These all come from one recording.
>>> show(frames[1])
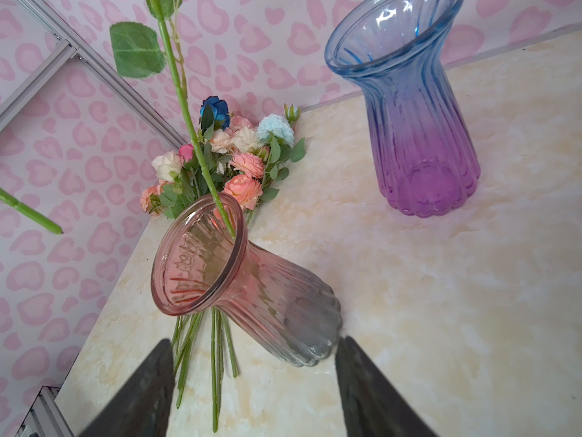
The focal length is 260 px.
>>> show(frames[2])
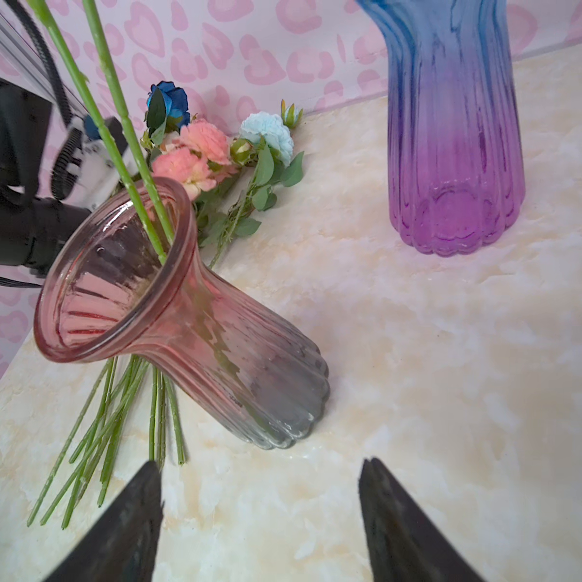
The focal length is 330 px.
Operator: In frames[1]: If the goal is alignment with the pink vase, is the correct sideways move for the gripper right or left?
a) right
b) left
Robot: b
